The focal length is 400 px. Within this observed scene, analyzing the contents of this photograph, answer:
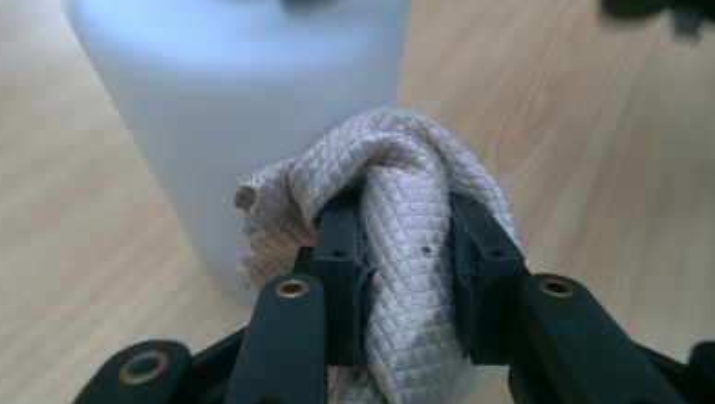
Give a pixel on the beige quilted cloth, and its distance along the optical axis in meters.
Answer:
(403, 194), 0.092 meters

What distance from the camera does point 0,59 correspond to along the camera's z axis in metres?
0.262

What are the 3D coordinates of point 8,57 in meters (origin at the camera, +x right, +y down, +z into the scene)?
(-0.231, -0.096, 0.263)

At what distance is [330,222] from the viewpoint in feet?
0.288

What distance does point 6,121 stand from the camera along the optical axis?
22.9 centimetres

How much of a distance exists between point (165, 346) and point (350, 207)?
4.8 centimetres

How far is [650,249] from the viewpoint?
199mm

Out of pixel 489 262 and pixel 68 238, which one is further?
pixel 68 238

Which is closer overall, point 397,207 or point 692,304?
point 397,207

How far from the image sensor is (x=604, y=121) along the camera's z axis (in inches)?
10.07

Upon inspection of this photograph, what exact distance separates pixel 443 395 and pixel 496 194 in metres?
0.051

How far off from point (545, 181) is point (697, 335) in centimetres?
9.7

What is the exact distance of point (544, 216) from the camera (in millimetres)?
208

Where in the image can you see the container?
(238, 94)

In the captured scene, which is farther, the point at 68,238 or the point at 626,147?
the point at 626,147

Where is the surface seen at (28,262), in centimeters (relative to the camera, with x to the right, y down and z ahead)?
(-14.8, 2.7, 17.8)

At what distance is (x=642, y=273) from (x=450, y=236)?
0.511ft

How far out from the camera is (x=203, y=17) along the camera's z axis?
0.291ft

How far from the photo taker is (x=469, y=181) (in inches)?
3.99
